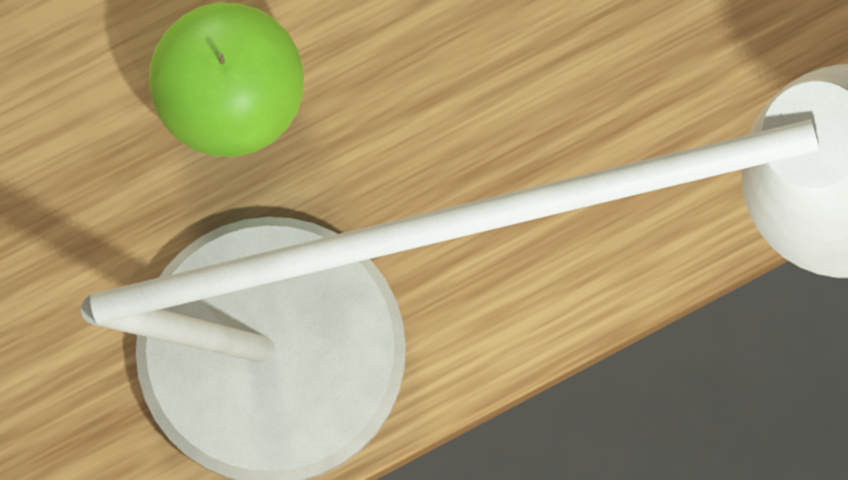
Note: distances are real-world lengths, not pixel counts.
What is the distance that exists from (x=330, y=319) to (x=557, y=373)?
0.348 feet

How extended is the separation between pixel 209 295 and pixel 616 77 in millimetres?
300

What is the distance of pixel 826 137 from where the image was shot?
1.023 m

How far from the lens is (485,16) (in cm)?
128.3

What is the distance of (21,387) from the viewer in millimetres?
1247

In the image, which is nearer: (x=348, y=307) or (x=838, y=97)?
(x=838, y=97)

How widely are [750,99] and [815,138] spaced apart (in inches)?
10.19

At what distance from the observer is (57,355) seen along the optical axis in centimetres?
125.0

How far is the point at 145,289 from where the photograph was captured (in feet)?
3.446

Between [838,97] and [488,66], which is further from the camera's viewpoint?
[488,66]

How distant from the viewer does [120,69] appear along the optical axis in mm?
1276

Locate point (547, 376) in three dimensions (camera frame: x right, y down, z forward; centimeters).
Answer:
(5.6, 6.2, 125.1)

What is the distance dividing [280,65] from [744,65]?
219 millimetres

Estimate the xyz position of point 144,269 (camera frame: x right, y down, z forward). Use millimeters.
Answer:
(-127, 13, 1258)

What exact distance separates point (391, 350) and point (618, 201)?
127mm

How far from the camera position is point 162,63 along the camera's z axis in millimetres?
1222

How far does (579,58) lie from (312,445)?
21.9 cm

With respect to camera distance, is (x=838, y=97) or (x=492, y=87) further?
(x=492, y=87)

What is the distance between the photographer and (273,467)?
1223 millimetres

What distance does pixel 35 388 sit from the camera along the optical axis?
1247 mm

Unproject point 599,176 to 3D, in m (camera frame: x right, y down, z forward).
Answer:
(0.065, -0.024, 1.030)
